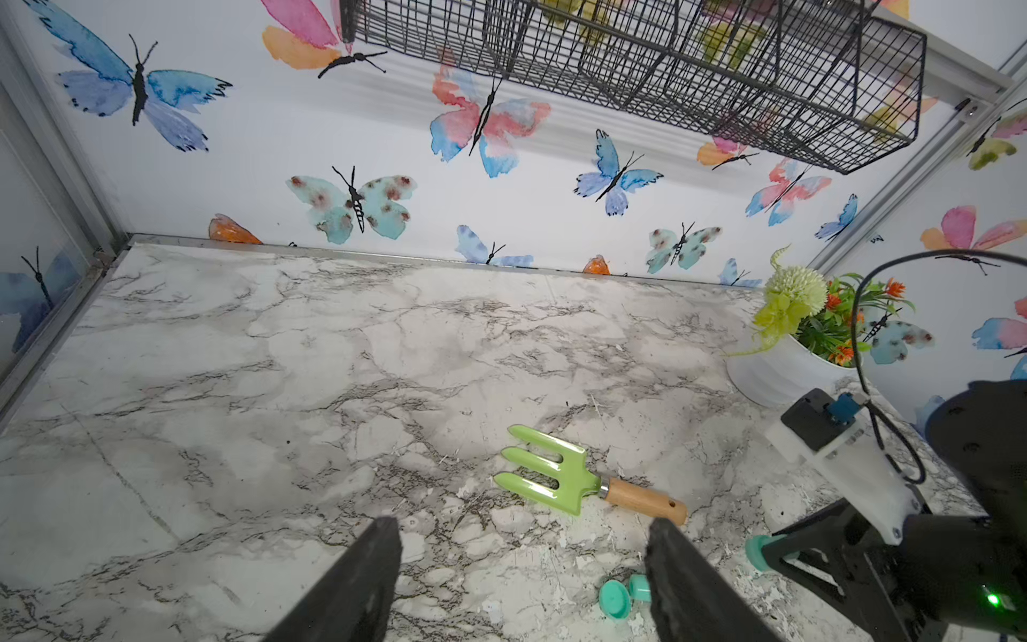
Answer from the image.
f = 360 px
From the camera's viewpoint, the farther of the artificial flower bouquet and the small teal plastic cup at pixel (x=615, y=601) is the artificial flower bouquet.
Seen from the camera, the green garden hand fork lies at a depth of 36.7 cm.
